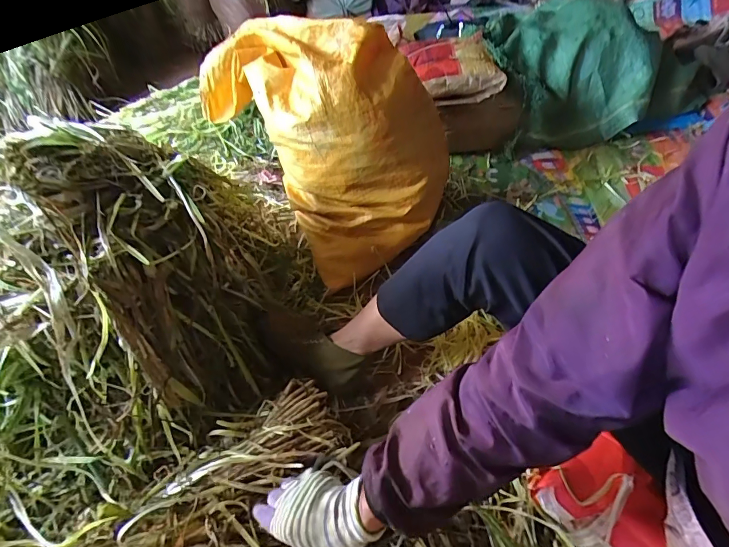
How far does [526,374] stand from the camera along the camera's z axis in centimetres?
33.3

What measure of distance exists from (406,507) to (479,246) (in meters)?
0.28

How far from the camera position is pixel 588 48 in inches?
48.99

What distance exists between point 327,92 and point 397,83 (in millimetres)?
162

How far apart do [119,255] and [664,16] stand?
2439 mm

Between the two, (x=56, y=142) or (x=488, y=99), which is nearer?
(x=56, y=142)

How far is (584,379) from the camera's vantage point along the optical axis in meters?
0.30

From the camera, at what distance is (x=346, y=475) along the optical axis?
21.76 inches

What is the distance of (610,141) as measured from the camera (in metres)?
1.26

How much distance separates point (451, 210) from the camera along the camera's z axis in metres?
1.05

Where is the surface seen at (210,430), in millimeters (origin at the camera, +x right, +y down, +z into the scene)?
(-238, 243, 636)

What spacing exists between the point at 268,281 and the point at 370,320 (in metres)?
0.30

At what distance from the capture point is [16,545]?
1.844 feet

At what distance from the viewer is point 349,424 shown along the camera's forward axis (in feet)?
2.30

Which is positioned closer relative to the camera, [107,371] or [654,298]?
[654,298]

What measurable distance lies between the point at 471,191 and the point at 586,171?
34.9cm

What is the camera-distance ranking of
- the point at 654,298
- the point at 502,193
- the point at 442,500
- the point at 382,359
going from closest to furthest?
1. the point at 654,298
2. the point at 442,500
3. the point at 382,359
4. the point at 502,193

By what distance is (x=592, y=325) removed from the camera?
29.7 centimetres

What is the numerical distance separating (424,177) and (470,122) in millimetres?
438

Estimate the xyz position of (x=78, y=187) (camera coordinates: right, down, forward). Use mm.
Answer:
(-372, -112, 535)

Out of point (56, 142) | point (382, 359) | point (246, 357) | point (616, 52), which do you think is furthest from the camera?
point (616, 52)

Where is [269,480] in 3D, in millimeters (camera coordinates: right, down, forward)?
(-123, 269, 532)

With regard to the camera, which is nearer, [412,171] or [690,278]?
[690,278]
